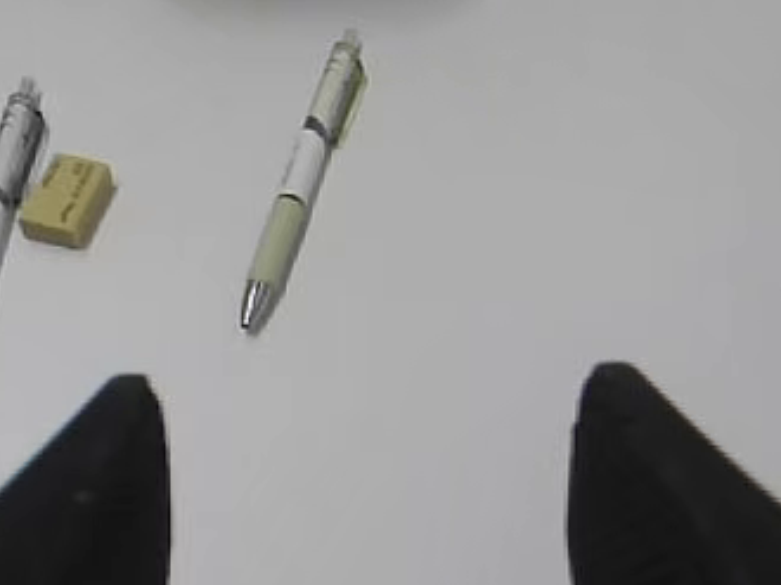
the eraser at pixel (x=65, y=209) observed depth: 40.4 centimeters
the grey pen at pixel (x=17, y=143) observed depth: 42.4 centimeters
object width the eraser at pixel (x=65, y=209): 2.4 centimeters
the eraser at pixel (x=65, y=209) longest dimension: 3.3 centimeters
